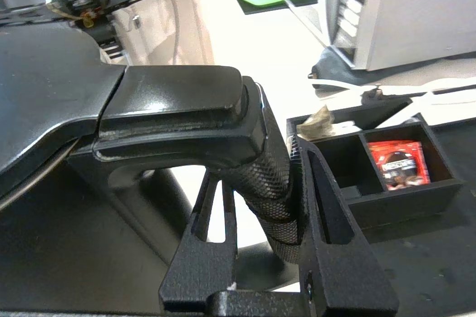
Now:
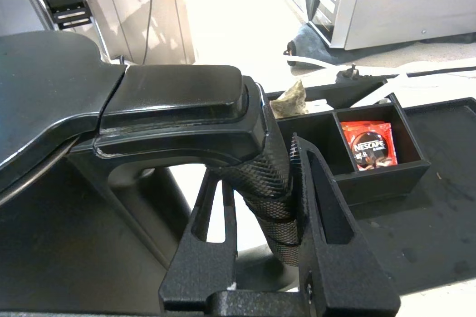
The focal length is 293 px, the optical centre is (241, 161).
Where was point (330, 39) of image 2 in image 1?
[352, 61]
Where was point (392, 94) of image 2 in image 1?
[419, 113]
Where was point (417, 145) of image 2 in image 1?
[448, 163]
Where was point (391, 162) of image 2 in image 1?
[422, 180]
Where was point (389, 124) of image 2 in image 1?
[417, 143]
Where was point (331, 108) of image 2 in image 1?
[357, 129]
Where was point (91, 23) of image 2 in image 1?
[122, 55]
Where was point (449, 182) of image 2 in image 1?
out of view
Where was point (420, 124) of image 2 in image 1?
[451, 142]
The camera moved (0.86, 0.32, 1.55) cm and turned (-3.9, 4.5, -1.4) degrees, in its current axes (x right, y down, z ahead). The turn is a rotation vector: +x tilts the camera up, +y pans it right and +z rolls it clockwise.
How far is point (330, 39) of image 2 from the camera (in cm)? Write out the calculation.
In image 1: (352, 61)
Lens distortion: small
Corrected for the turn = (352, 61) rotated by (3.9, -4.5, 1.4) degrees = (331, 44)
Parallax in y = 44 - 39 = 5 px, too small to triangulate
Depth by eye ≈ 52.0 cm
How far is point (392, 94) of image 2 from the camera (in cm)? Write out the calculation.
In image 1: (419, 113)
Lens distortion: small
Corrected for the turn = (419, 113) rotated by (3.9, -4.5, 1.4) degrees = (392, 99)
Parallax in y = 99 - 94 = 5 px, too small to triangulate
Depth by eye ≈ 35.7 cm
